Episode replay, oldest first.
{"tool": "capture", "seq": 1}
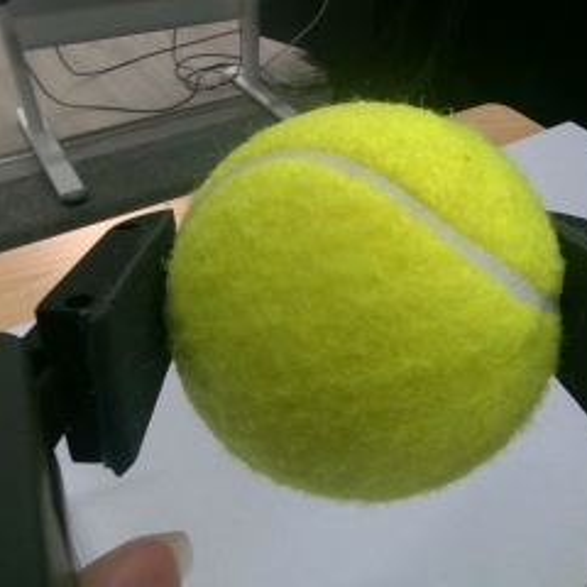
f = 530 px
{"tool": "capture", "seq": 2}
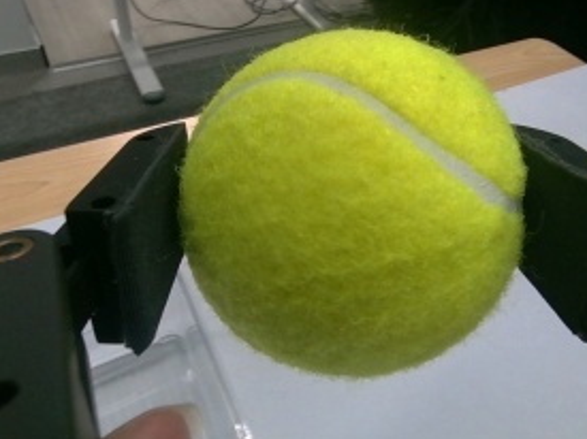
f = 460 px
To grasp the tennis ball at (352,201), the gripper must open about 3 inches.
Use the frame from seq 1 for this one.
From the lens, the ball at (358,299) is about 3 inches away.
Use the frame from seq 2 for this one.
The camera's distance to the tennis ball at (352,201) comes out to 3 inches.
